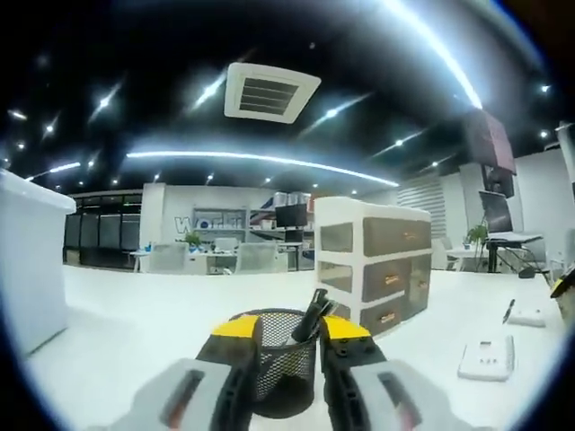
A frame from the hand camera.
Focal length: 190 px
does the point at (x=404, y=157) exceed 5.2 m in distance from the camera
no
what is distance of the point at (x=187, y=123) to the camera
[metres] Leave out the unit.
2.39
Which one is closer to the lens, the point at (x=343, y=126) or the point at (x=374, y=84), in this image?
point at (x=374, y=84)
